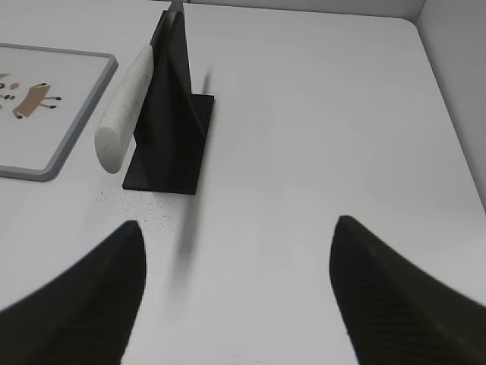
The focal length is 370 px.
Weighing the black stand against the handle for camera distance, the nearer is the handle.
